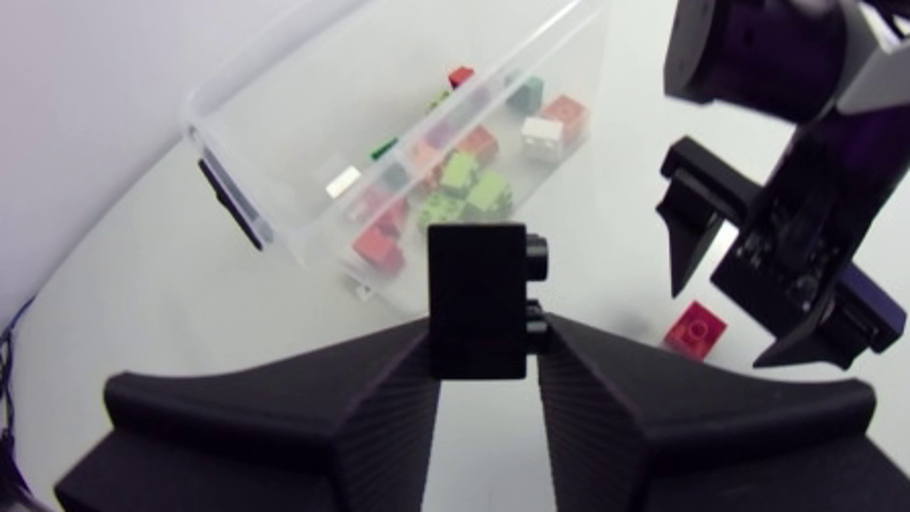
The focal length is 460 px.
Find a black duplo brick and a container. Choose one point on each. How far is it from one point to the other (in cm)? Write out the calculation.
Black duplo brick: at (478, 294), depth: about 9.6 cm
Container: at (390, 9), depth: about 35.1 cm
Offset across the image: about 19.5 cm
Depth offset = 35.1 - 9.6 = 25.5 cm
Distance = sqrt(offset across the image^2 + depth offset^2) = sqrt(19.5^2 + 25.5^2) = 32.1 cm
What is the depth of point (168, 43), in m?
0.450
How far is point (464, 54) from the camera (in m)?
0.434
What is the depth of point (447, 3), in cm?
38.7
